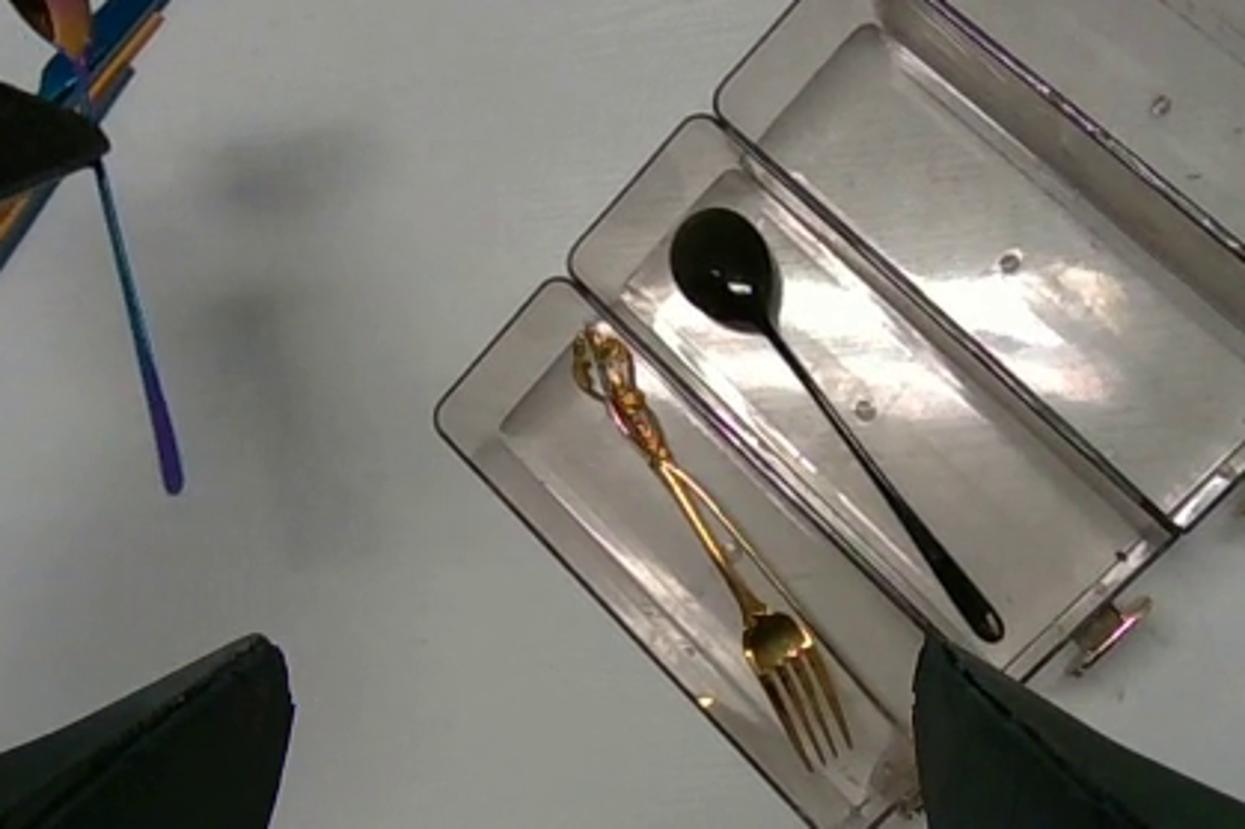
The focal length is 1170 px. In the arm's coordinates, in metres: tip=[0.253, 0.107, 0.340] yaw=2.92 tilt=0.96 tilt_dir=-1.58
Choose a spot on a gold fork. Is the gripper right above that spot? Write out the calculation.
Gold fork: at (782, 652)
Where the gripper would land: (876, 612)
Offset right in the image ≈ -0.036 m
Offset up in the image ≈ -0.016 m
Image right, in the arm's axes = (cos(yaw), sin(yaw)) = (cos(2.92), sin(2.92)) = (-0.976, 0.220)
Image up, in the arm's axes = (-sin(yaw), cos(yaw)) = (-0.220, -0.976)
Move = offset right × image right + offset up × image up = -0.036 × (-0.976, 0.220) + (-0.016) × (-0.220, -0.976) = (0.039, 0.008) m
Goal = tip + move = (0.253, 0.107) + (0.039, 0.008) = (0.292, 0.115) m
Distance to move = √(0.039² + 0.008²) = 0.040 m
Lined up (within 0.02 m)? 0.040 ≥ 0.02, so no
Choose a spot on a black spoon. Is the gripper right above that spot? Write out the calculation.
Black spoon: at (723, 268)
Where the gripper would land: (876, 612)
Offset right in the image ≈ -0.061 m
Offset up in the image ≈ 0.140 m
Image right, in the arm's axes = (cos(yaw), sin(yaw)) = (cos(2.92), sin(2.92)) = (-0.976, 0.220)
Image up, in the arm's axes = (-sin(yaw), cos(yaw)) = (-0.220, -0.976)
Move = offset right × image right + offset up × image up = -0.061 × (-0.976, 0.220) + 0.140 × (-0.220, -0.976) = (0.029, -0.150) m
Goal = tip + move = (0.253, 0.107) + (0.029, -0.150) = (0.282, -0.043) m
Distance to move = √(0.029² + (-0.150)²) = 0.153 m
Lined up (within 0.02 m)? 0.153 ≥ 0.02, so no
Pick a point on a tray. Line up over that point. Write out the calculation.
Tray: at (545, 447)
Where the gripper would land: (876, 612)
Offset right in the image ≈ -0.141 m
Offset up in the image ≈ 0.070 m
Image right, in the arm's axes = (cos(yaw), sin(yaw)) = (cos(2.92), sin(2.92)) = (-0.976, 0.220)
Image up, in the arm's axes = (-sin(yaw), cos(yaw)) = (-0.220, -0.976)
Move = offset right × image right + offset up × image up = -0.141 × (-0.976, 0.220) + 0.070 × (-0.220, -0.976) = (0.122, -0.099) m
Goal = tip + move = (0.253, 0.107) + (0.122, -0.099) = (0.375, 0.008) m
Distance to move = √(0.122² + (-0.099)²) = 0.157 m
Lined up before the move (within 0.02 m)? 0.157 ≥ 0.02, so no
